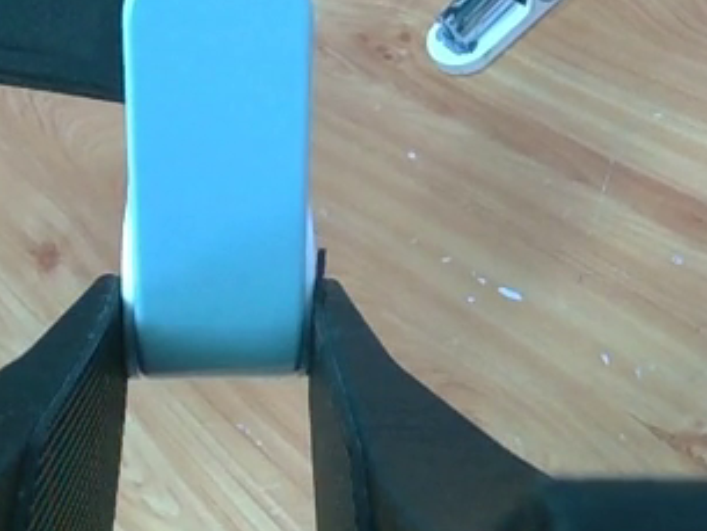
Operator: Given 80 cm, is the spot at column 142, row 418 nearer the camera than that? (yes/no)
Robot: Yes
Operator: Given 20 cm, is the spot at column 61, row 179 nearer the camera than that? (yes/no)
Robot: No
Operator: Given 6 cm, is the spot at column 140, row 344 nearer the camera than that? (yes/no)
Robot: No
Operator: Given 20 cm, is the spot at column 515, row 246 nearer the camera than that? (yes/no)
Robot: No
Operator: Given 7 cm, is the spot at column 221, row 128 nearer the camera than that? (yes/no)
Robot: No
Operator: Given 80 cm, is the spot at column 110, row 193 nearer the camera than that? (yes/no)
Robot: Yes
